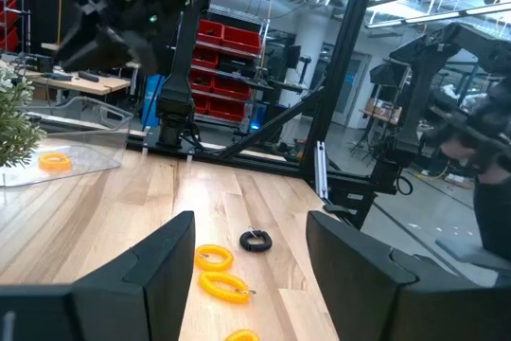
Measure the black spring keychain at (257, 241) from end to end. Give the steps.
Physical size ≈ 4.6 cm
Opposite edges: (241, 236), (271, 246)
Size in the image = √((271 - 241)² + (246 - 236)²) = 32 px
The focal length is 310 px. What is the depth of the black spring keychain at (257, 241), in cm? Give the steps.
Distance from the camera = focal length · physical size / size in the image = 310 · 4.6 / 32 = 44.6 cm
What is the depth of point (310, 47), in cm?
417.6
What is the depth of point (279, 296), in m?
0.368
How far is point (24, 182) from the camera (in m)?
0.482
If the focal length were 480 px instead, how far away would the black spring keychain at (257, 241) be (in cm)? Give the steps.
Distance from the camera = focal length · physical size / size in the image = 480 · 4.6 / 32 = 69.0 cm
